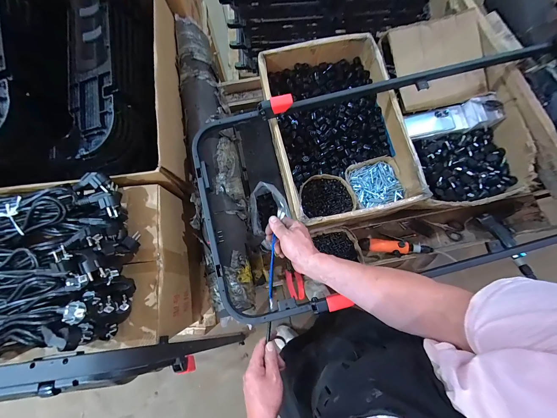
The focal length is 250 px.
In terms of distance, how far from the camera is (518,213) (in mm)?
838

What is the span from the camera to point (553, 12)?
2.744 feet

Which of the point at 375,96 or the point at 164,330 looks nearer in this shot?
the point at 164,330

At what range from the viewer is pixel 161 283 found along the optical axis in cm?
52.3

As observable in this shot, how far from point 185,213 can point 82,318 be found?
0.325m

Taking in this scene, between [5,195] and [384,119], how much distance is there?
994mm

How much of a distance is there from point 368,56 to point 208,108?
524mm

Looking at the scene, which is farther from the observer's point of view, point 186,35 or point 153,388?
point 153,388

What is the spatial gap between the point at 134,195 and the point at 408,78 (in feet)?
2.544

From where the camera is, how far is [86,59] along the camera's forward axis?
0.562m

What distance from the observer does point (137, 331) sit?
1.650 feet

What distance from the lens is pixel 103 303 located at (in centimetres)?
44.9

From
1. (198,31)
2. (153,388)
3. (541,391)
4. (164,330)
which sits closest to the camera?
(541,391)

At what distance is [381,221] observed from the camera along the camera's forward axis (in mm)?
802

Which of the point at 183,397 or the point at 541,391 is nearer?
the point at 541,391

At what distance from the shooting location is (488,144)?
79.4 centimetres

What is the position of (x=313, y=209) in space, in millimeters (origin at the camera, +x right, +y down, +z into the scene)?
(104, 2, 736)

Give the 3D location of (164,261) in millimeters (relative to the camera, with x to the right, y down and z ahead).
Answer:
(-246, 113, 539)

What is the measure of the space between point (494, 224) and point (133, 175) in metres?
1.024

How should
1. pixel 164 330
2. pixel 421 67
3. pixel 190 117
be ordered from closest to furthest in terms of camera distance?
1. pixel 164 330
2. pixel 190 117
3. pixel 421 67

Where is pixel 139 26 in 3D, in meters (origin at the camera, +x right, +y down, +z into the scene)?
(-0.351, -0.462, 0.633)

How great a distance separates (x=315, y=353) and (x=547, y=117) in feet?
2.994

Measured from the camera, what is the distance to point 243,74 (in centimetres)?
165.5
